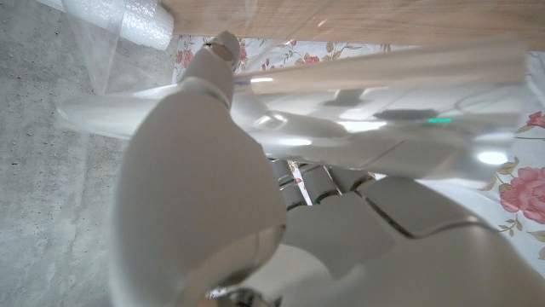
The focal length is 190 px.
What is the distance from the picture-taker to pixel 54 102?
0.63 metres

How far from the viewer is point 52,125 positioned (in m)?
0.64

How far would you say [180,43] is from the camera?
30.45 inches

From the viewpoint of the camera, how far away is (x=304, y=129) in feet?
0.31

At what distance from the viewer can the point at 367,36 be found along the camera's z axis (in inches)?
15.53

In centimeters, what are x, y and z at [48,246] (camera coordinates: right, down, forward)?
(-79.8, 29.3, 69.0)

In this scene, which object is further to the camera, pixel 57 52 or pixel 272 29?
pixel 57 52

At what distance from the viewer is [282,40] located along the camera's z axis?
52.9 centimetres

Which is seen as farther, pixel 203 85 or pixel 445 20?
pixel 445 20

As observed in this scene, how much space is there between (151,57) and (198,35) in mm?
242

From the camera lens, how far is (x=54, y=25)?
60.1 centimetres

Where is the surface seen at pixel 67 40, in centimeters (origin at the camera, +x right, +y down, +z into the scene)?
(-66.6, -35.9, 63.0)

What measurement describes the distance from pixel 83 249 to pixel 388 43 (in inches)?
48.03

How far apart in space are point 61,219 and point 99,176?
0.18 m

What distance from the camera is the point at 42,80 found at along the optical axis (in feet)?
1.98

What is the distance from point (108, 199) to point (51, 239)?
0.20 metres

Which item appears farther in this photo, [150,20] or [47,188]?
[47,188]
